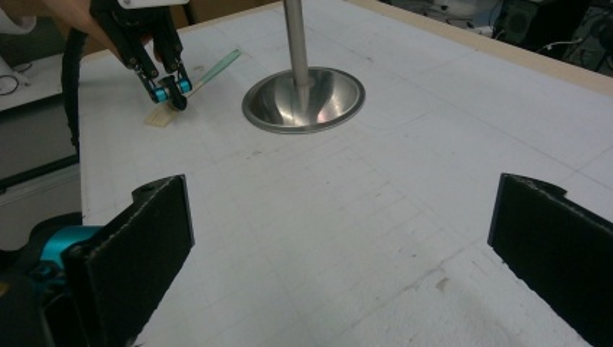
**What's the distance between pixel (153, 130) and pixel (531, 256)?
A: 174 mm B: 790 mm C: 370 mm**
C

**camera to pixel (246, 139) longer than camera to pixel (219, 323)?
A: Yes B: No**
A

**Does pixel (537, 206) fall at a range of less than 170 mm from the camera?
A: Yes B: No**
A

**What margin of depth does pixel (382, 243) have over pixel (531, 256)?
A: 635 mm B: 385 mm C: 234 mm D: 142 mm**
D

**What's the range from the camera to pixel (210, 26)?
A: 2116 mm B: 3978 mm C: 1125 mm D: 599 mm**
D

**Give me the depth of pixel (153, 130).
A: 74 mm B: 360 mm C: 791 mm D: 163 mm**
B

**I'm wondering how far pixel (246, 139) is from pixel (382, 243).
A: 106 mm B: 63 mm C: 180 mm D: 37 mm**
C

